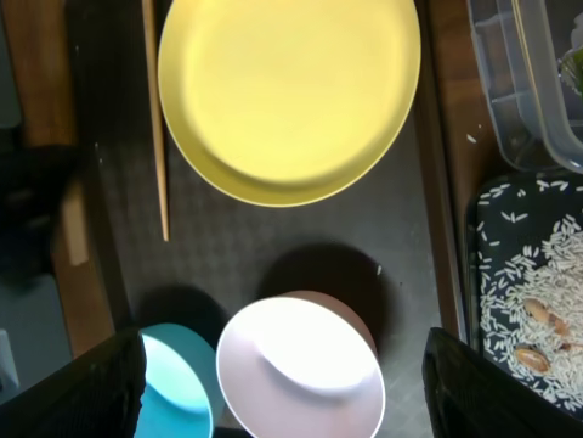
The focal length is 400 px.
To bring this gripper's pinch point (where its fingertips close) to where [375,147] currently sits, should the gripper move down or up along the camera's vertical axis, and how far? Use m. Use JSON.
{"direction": "up", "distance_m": 0.081}

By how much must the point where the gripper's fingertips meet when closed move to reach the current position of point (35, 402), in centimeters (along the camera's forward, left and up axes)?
(-3.4, 3.8, 0.5)

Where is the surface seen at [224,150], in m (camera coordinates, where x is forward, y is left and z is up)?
(0.301, 0.052, 0.053)

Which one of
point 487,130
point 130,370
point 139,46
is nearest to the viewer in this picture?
point 130,370

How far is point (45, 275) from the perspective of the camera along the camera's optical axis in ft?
1.270

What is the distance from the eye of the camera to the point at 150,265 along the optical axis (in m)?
0.347

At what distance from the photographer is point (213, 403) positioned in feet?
0.978

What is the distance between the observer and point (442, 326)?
0.886 ft

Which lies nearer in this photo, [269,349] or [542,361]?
[542,361]

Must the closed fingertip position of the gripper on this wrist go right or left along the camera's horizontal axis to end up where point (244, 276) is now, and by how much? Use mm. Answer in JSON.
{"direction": "left", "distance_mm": 35}

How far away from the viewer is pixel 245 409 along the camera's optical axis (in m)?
0.291

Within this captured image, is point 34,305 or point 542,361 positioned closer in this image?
point 542,361

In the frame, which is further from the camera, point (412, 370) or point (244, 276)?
point (244, 276)

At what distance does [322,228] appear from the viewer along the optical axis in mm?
287

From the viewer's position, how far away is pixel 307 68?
0.270 meters

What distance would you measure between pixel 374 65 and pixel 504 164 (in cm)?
10.1

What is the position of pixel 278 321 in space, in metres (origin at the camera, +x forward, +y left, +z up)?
(0.308, 0.010, -0.080)

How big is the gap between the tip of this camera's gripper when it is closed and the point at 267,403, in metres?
0.235

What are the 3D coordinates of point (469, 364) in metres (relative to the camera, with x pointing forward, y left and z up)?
(0.074, -0.033, -0.027)

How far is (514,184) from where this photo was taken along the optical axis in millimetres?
243

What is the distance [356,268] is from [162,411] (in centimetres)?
23.0

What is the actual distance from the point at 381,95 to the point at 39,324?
37.8 cm

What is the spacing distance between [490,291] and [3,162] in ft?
1.031

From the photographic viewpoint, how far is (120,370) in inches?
3.17

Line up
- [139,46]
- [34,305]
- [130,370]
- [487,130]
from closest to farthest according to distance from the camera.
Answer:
1. [130,370]
2. [487,130]
3. [139,46]
4. [34,305]

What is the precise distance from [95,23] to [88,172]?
0.416ft

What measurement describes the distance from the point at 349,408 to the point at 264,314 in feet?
0.307
